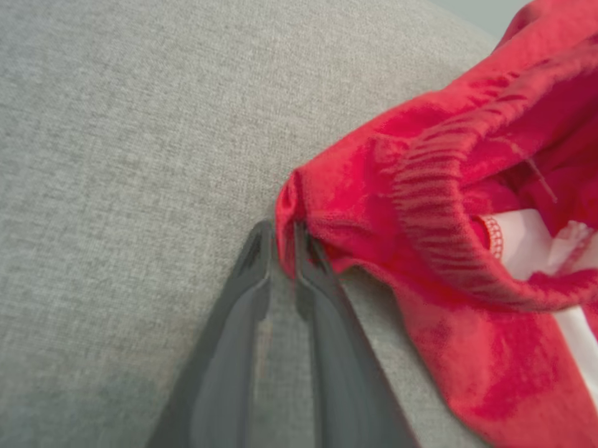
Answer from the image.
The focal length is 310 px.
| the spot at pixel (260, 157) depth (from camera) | 4.2 inches |
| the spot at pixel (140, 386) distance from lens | 2.8 inches |
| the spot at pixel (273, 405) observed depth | 3.2 inches |
